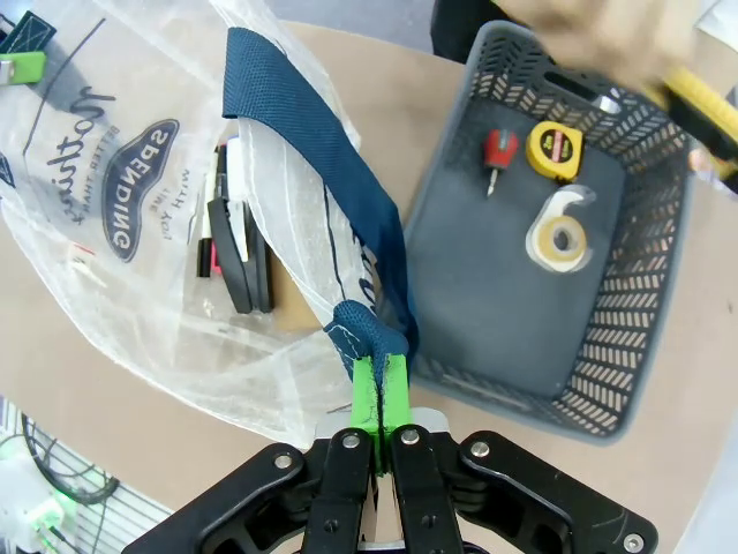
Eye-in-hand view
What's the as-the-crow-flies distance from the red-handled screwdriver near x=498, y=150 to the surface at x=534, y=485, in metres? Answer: That's roughly 0.373m.
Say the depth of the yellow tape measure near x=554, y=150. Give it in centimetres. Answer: 39.6cm.
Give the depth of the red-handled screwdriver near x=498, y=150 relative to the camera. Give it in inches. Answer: 15.6in from the camera.
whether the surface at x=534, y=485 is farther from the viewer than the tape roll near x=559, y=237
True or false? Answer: False
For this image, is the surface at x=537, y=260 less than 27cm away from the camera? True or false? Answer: False
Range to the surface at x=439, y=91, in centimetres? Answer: The camera is 42.0cm from the surface at x=439, y=91.
